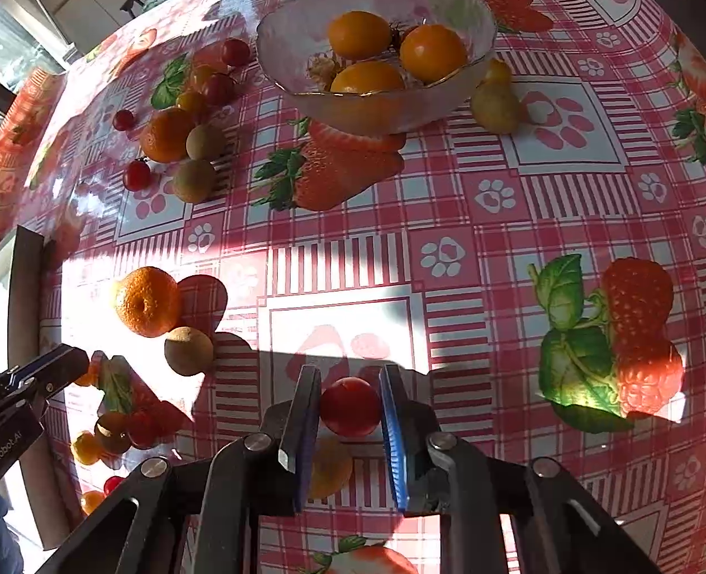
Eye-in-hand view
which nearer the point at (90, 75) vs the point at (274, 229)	the point at (274, 229)
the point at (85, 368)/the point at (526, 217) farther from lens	the point at (85, 368)
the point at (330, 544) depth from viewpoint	0.126 metres
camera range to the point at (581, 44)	0.153 metres
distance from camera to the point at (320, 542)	0.127 metres
